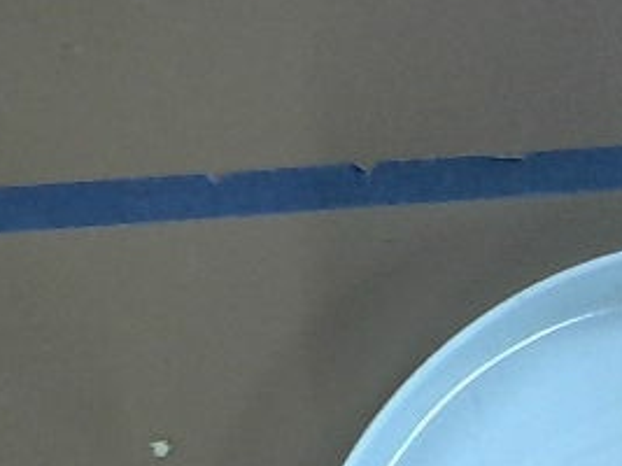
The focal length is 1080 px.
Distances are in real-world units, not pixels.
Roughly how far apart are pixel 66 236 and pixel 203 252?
0.029 meters

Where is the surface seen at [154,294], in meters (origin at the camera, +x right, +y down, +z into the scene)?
(-0.033, 0.013, 0.229)

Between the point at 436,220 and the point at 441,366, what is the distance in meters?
0.032

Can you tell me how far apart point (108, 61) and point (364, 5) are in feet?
0.187

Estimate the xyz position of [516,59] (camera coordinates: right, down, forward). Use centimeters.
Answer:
(4.5, -3.8, 24.3)

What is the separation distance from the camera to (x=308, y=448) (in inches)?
9.23

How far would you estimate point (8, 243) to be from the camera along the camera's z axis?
0.224 metres

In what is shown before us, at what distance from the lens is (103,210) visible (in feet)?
0.747

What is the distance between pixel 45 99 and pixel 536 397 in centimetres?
12.3

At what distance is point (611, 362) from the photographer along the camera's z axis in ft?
0.793

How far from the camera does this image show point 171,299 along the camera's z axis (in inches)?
9.05

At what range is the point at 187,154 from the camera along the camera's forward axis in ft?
0.757

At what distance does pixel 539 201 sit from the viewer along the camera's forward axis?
243mm

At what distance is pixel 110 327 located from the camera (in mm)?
228

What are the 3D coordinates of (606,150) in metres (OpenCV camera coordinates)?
(0.065, -0.018, 0.246)

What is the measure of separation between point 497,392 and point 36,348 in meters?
0.099

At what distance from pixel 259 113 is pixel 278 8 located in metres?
0.023

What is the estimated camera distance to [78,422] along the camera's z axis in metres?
0.226
